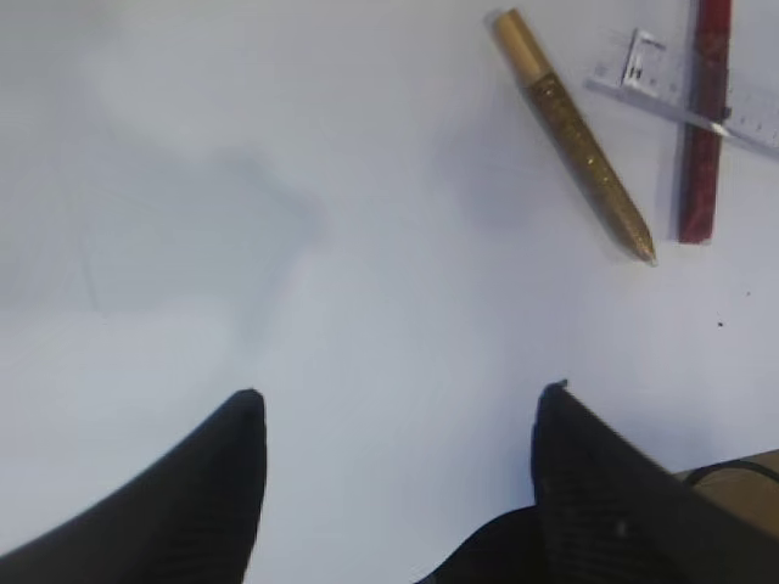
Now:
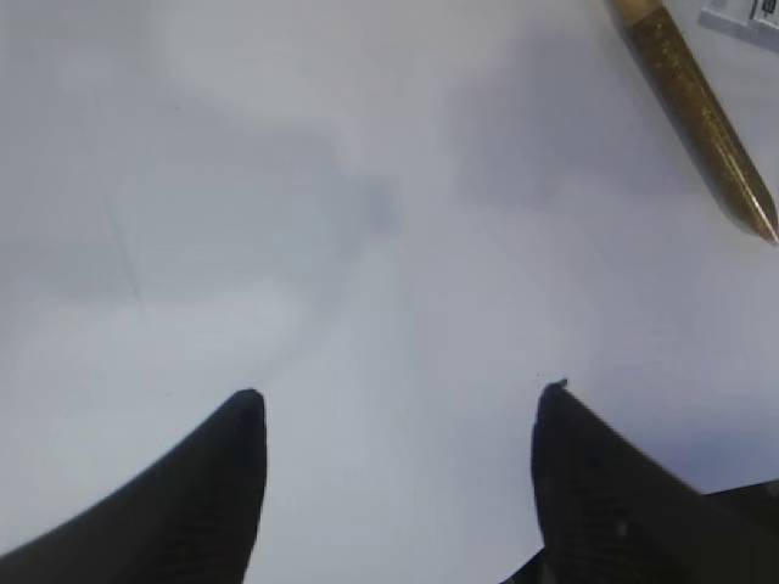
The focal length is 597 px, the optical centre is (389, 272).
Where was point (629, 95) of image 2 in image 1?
[531, 142]
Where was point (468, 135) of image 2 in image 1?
[398, 172]
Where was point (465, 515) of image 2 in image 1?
[400, 512]
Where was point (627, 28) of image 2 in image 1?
[526, 89]
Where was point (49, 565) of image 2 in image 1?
on the gripper
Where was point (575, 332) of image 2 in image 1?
[493, 342]
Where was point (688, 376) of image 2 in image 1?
[589, 380]
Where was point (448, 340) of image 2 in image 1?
[384, 350]
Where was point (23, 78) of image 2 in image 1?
out of view
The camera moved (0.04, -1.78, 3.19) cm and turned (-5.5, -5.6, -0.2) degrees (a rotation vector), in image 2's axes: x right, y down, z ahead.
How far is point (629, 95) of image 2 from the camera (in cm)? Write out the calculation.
Match in image 1: (531, 142)
Lens distortion: small
Corrected for the turn = (531, 142) rotated by (5.5, 5.6, 0.2) degrees = (600, 76)
Parallax in x = 600 - 629 = -29 px
Pixels from centre = 600 - 389 = 211 px
Depth = (focal length * move right - pixels from centre * move ahead) / parallax = (597 * 0.04 - 211 * 3.19) / (-29) = (23.88 - 673.09) / (-29) = -649.21 / (-29) = 22.4 cm
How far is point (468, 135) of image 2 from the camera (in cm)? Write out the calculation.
Match in image 1: (398, 172)
Lens distortion: small
Corrected for the turn = (398, 172) rotated by (5.5, 5.6, 0.2) degrees = (458, 111)
Parallax in y = 111 - 135 = -24 px
Pixels from centre = 111 - 272 = -161 px
Depth = (focal length * move down - pixels from centre * move ahead) / parallax = (597 * (-1.78) - (-161) * 3.19) / (-24) = (-1062.66 - (-513.59)) / (-24) = -549.07 / (-24) = 22.9 cm
